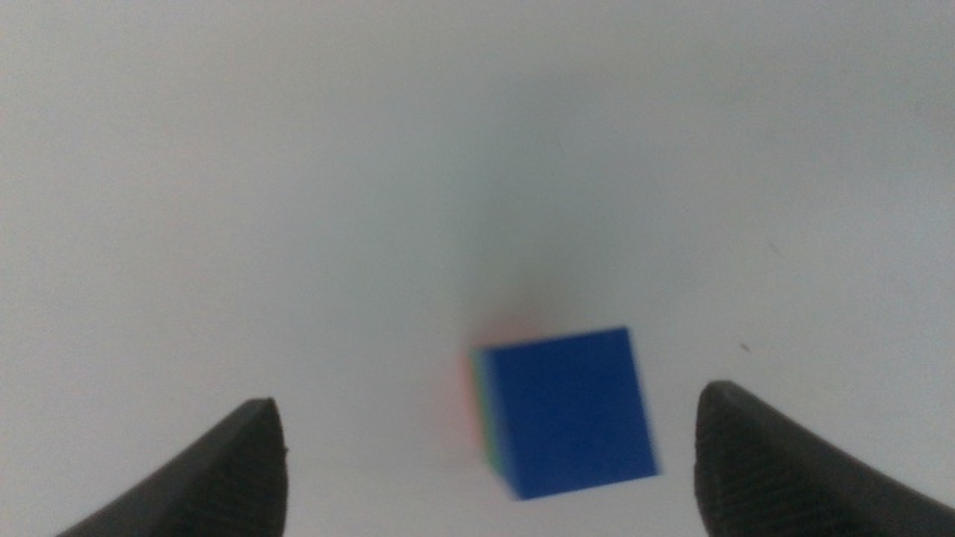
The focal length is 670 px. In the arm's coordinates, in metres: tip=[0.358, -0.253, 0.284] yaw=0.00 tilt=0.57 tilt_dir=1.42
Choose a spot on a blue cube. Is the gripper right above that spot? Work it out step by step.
Blue cube: pixel (569, 442)
Spot straight below the gripper: (451, 408)
Error right in the image: about 0.040 m
Error up in the image: about -0.013 m
Image right, in the arm's axes = (cos(yaw), sin(yaw)) = (cos(0.00), sin(0.00)) = (1.000, 0.000)
Image up, in the arm's axes = (-sin(yaw), cos(yaw)) = (0.000, 1.000)
Move = error right * image right + error up * image up = 0.040 * (1.000, 0.000) + (-0.013) * (0.000, 1.000) = (0.040, -0.013) m
Goal = tip + move = (0.358, -0.253) + (0.040, -0.013) = (0.398, -0.266) m
Length of the move = sqrt(0.040^2 + (-0.013)^2) = 0.042 m
Lined up (within 0.02 m)? 0.042 >= 0.02, so no
